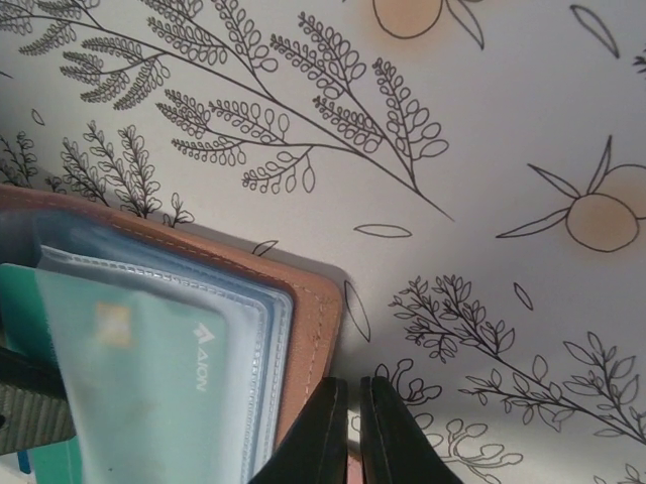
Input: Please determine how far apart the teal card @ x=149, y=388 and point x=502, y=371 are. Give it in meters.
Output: The distance is about 0.081 m.
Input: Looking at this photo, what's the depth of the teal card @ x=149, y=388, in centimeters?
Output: Maybe 10.6 cm.
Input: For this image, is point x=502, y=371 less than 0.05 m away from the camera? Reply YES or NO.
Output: NO
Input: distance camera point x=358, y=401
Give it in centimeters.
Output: Around 9.7 cm.
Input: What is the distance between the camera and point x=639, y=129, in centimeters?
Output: It's 6.1 cm away.
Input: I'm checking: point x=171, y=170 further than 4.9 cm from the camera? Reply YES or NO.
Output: YES
